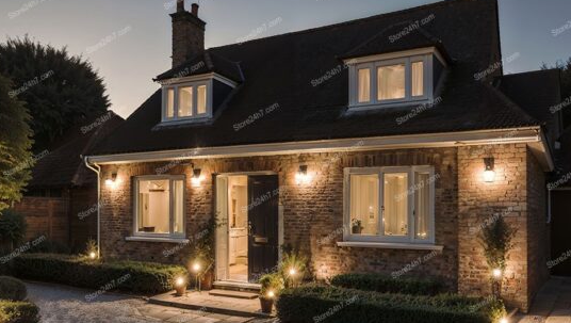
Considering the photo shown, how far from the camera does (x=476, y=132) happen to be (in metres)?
8.99

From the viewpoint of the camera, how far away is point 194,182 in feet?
41.1

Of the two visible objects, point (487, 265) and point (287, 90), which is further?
point (287, 90)

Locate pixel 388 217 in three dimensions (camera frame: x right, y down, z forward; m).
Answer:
(2.20, 1.21, 10.29)

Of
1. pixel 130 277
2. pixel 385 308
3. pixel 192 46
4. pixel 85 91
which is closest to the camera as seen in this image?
pixel 385 308

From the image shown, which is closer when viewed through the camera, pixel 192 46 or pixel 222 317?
pixel 222 317

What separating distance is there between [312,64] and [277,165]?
12.7ft

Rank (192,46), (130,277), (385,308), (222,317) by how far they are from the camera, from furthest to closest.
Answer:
(192,46) → (130,277) → (222,317) → (385,308)

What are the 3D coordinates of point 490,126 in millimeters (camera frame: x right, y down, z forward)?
(3779, -647, 8875)

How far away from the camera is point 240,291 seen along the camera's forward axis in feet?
37.3

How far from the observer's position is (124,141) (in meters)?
14.2

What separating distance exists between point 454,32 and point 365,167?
15.4ft

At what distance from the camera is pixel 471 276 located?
9.18 meters

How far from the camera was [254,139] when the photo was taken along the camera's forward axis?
11539mm

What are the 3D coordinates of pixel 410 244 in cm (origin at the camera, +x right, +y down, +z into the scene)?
(255, 169, 976)

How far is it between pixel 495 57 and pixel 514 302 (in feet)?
21.4

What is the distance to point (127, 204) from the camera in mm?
13767

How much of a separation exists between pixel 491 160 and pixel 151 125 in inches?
379

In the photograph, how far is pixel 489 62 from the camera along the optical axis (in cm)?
1121

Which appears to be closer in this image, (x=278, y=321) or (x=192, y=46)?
(x=278, y=321)

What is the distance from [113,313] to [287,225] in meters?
4.10

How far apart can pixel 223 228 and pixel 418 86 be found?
19.2 feet

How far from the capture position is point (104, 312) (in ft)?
32.4
